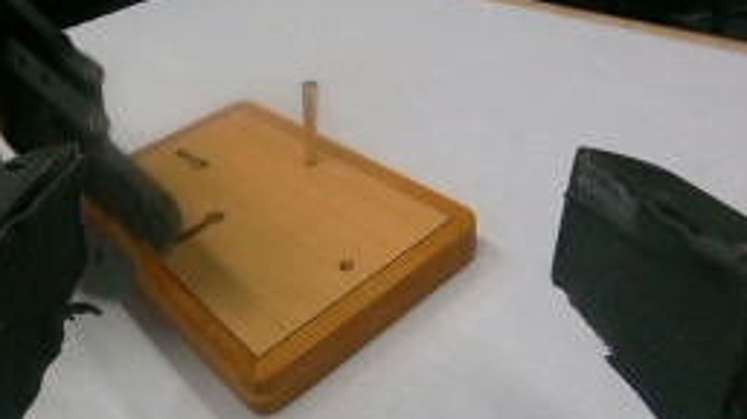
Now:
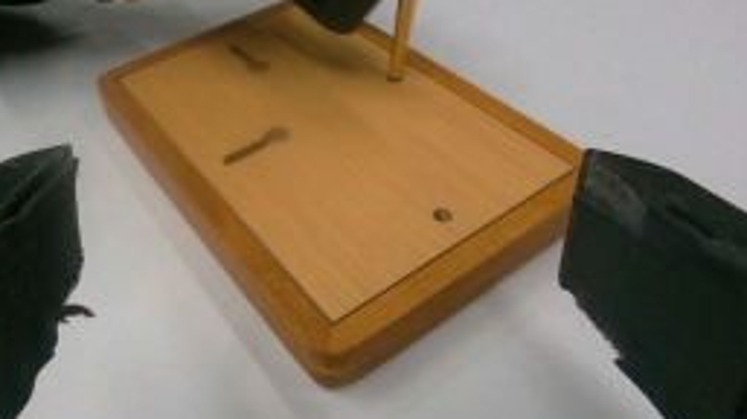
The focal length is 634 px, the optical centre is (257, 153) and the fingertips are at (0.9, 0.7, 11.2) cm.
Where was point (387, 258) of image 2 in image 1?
[301, 304]
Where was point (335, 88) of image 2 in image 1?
[262, 176]
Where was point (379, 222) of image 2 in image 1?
[295, 276]
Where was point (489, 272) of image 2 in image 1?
[386, 309]
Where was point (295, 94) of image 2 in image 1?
[229, 184]
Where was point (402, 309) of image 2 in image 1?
[313, 340]
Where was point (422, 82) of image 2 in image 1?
[333, 164]
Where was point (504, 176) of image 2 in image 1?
[396, 230]
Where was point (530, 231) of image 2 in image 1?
[416, 270]
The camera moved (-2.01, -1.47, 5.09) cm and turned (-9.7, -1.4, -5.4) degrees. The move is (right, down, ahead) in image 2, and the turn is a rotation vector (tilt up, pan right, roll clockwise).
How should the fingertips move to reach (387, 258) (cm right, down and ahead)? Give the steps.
Match in image 1: (301, 304)
Lens distortion: small
With the camera's turn undone = (301, 304) rotated by (9.7, 1.4, 5.4) degrees = (306, 198)
Disparity in x = 306 - 387 = -81 px
Pixels from centre = 306 - 257 = 49 px
Depth = (focal length · move right - pixels from centre · move ahead) / disparity = (634 · (-2.01) - 49 · 5.09) / (-81) = (-1274.34 - 249.41) / (-81) = -1523.75 / (-81) = 18.8 cm
Right of the camera = (x - centre x) · depth / focal length = (387 - 257) · 18.8 / 634 = 3.9 cm
Down from the camera = (y - centre y) · depth / focal length = (258 - 153) · 18.8 / 634 = 3.1 cm
Offset = (right, down, depth) - fingertips = (3.9, 3.1, 18.8) - (0.9, 0.7, 11.2) = (3.0, 2.4, 7.6) cm
Between the fingers? no
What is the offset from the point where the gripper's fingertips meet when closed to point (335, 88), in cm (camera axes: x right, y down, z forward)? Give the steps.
Match in image 1: (262, 176)
Lens distortion: small
With the camera's turn undone = (262, 176) rotated by (9.7, 1.4, 5.4) degrees = (281, 69)
Disparity in x = 281 - 335 = -54 px
Pixels from centre = 281 - 257 = 24 px
Depth = (focal length · move right - pixels from centre · move ahead) / disparity = (634 · (-2.01) - 24 · 5.09) / (-54) = (-1274.34 - 122.16) / (-54) = -1396.5 / (-54) = 25.9 cm
Right of the camera = (x - centre x) · depth / focal length = (335 - 257) · 25.9 / 634 = 3.2 cm
Down from the camera = (y - centre y) · depth / focal length = (88 - 153) · 25.9 / 634 = -2.7 cm
Offset = (right, down, depth) - fingertips = (3.2, -2.7, 25.9) - (0.9, 0.7, 11.2) = (2.3, -3.4, 14.7) cm
Between the fingers? no
